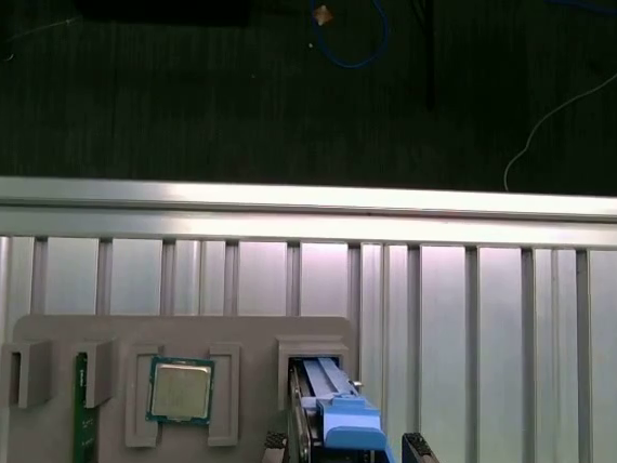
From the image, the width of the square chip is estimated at 3.5 centimeters.
